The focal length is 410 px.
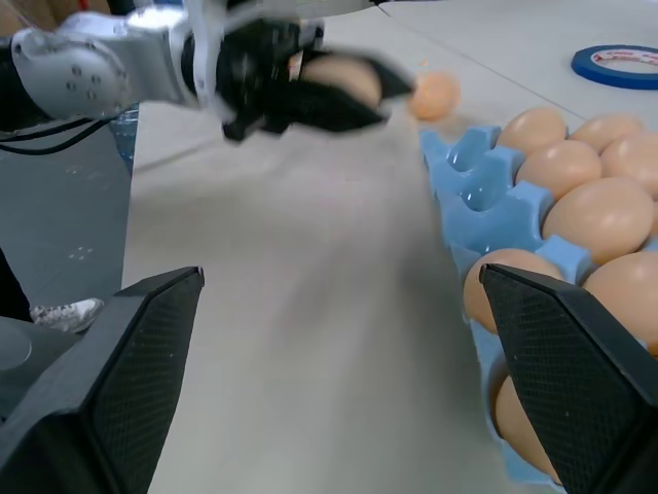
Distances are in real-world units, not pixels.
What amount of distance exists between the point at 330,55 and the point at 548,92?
0.289 meters

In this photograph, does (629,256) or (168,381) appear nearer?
(168,381)

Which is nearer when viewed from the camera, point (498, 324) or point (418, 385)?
point (498, 324)

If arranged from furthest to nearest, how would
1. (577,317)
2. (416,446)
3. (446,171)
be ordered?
(446,171) > (416,446) > (577,317)

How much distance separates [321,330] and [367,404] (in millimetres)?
46

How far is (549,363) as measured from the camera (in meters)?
0.075

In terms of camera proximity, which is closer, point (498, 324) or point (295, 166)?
point (498, 324)

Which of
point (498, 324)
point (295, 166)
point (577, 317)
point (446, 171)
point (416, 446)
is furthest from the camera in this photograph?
point (295, 166)

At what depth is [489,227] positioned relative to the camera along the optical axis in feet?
0.745

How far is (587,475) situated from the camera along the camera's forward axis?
6.5 centimetres

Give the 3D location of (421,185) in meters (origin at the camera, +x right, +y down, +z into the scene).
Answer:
(0.073, -0.045, 0.302)

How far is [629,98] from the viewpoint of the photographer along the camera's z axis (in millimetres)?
400

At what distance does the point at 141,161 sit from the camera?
1.182 feet

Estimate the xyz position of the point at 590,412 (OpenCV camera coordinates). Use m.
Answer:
(0.043, 0.027, 0.064)

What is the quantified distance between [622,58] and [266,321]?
0.527 meters

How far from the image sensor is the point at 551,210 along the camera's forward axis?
0.218 m

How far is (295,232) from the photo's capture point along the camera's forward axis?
27.1 cm

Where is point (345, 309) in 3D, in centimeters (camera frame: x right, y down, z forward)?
(1.3, 3.3, 21.8)

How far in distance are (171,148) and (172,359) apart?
334mm

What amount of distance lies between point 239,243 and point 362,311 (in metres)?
0.098

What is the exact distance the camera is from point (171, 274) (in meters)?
0.091

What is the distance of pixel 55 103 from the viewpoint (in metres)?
0.272
